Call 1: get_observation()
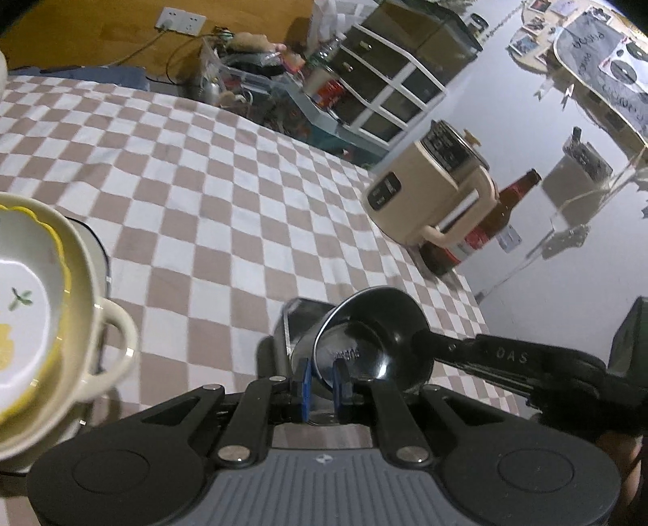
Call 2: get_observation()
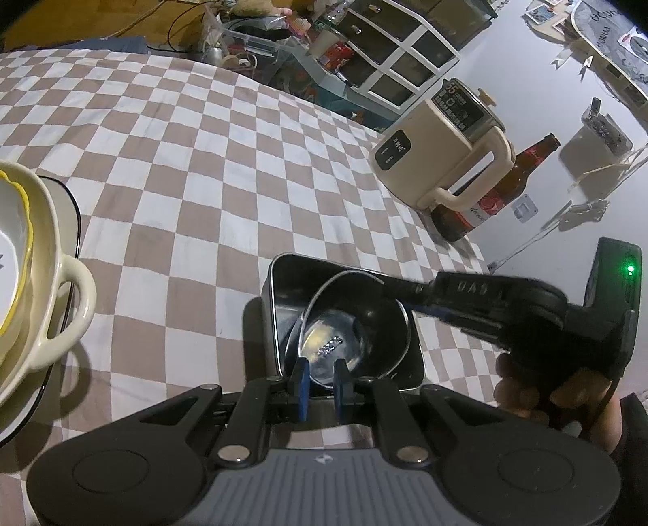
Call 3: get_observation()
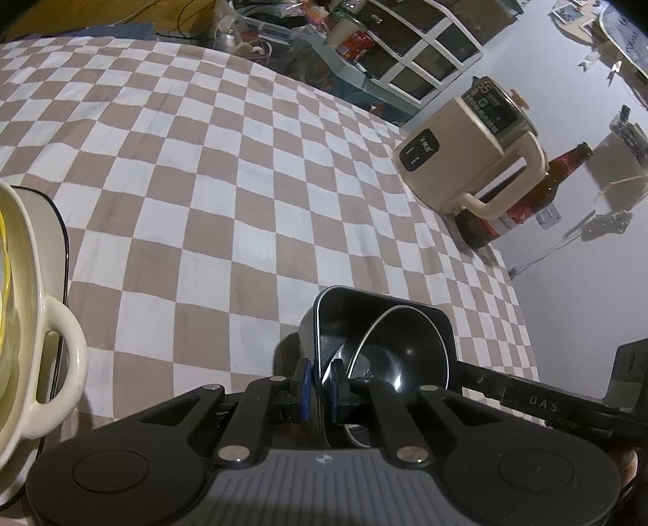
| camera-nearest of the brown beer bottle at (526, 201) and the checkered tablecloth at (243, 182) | the checkered tablecloth |
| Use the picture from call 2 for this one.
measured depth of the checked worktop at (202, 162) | 28 centimetres |
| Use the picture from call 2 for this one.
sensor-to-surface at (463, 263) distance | 50 centimetres |
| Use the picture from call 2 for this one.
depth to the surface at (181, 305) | 20 centimetres |
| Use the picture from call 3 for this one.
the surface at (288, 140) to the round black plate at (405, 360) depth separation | 10 centimetres |
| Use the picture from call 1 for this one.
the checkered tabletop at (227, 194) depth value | 34 centimetres |
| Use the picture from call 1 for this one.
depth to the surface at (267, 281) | 30 centimetres |
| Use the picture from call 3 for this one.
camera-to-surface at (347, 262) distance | 28 centimetres |
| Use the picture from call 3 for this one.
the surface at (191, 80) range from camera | 28 centimetres |
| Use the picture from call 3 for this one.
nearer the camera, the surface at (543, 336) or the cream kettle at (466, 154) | the cream kettle at (466, 154) |
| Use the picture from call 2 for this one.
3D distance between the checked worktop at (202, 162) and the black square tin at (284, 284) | 17 centimetres |
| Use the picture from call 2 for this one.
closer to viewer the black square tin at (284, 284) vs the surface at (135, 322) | the surface at (135, 322) |
